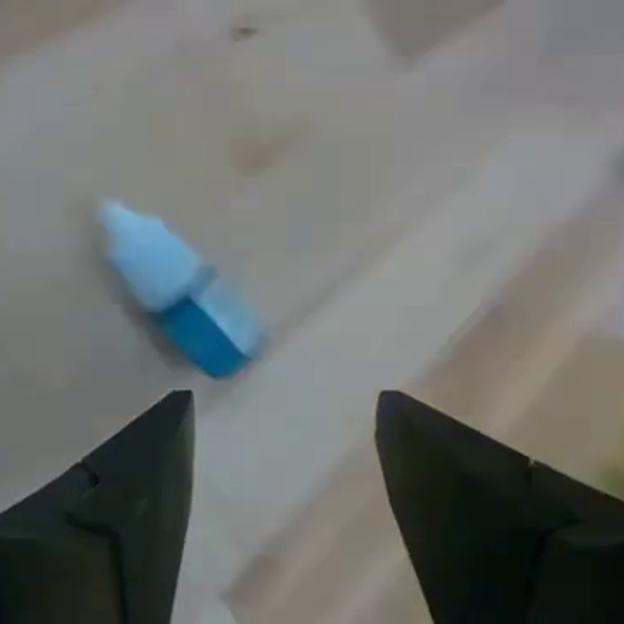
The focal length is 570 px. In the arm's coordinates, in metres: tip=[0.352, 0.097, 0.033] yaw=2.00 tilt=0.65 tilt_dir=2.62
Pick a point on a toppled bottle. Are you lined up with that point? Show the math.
Toppled bottle: at (181, 309)
Spot straight below the gripper: (181, 386)
Error right in the picture ≈ -0.006 m
Error up in the picture ≈ 0.020 m
Picture right, in the arm's axes = (cos(yaw), sin(yaw)) = (cos(2.00), sin(2.00)) = (-0.416, 0.909)
Picture up, in the arm's axes = (-sin(yaw), cos(yaw)) = (-0.909, -0.416)
Move = error right * picture right + error up * picture up = -0.006 * (-0.416, 0.909) + 0.020 * (-0.909, -0.416) = (-0.016, -0.014) m
Goal = tip + move = (0.352, 0.097) + (-0.016, -0.014) = (0.336, 0.083) m
Length of the move = sqrt((-0.016)^2 + (-0.014)^2) = 0.021 m
Lined up (within 0.02 m)? 0.021 >= 0.02, so no
